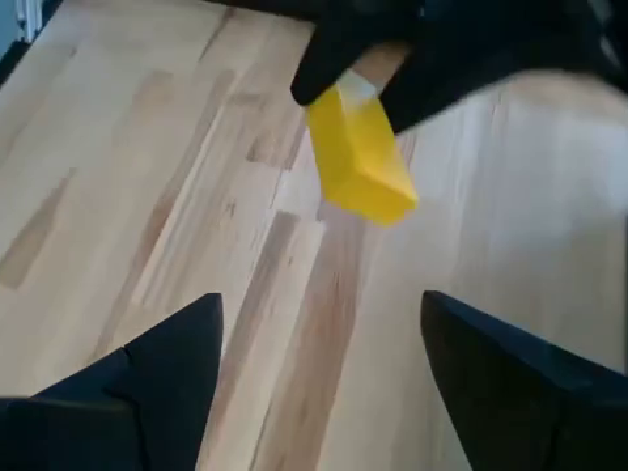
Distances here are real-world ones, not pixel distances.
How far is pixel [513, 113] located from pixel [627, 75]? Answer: 28.3 cm
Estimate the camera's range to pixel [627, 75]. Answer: 15.2 cm
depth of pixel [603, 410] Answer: 5.4 cm
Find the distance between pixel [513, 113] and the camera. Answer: 41.5 cm
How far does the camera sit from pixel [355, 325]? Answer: 33.3 cm
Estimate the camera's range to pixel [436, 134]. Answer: 40.3 cm
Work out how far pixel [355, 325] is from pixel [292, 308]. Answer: 5.1 cm
